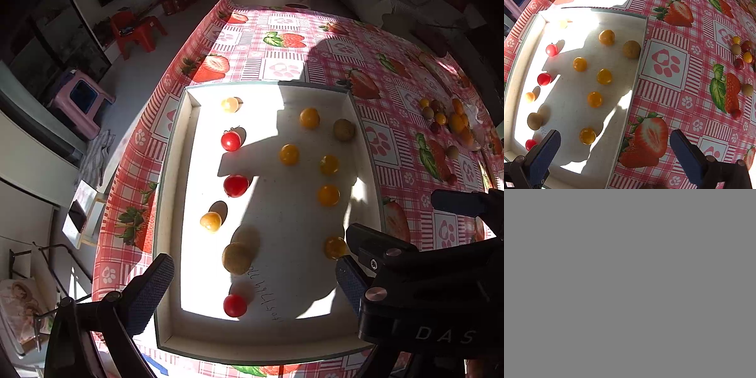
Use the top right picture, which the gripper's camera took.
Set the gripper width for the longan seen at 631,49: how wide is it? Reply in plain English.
Side to side, the width of the longan seen at 631,49 is about 26 mm.
